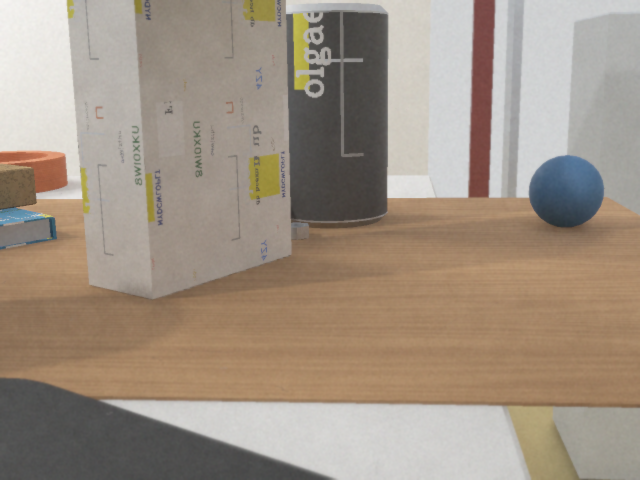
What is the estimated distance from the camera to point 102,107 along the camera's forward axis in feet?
0.998

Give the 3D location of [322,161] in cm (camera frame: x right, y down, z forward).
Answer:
(0.1, -4.3, 42.9)

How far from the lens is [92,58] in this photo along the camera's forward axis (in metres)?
0.302

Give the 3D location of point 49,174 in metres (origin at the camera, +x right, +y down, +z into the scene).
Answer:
(-0.207, -0.050, 0.600)

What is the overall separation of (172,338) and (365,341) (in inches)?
2.57

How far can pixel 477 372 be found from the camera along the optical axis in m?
0.232

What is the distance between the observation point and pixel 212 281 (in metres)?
0.335

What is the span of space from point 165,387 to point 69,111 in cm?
80.3

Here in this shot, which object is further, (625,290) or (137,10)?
(625,290)

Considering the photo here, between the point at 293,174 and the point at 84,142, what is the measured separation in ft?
0.484

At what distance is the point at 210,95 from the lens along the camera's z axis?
321 mm

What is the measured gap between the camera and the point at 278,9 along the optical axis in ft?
1.145

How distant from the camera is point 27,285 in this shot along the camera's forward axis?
0.333 m

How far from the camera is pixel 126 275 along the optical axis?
314 mm

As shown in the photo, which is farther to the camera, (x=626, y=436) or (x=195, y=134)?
(x=626, y=436)

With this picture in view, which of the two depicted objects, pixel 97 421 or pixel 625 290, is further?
pixel 625 290

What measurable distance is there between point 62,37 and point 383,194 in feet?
2.083

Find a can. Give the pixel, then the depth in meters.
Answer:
(337,113), 0.423 meters
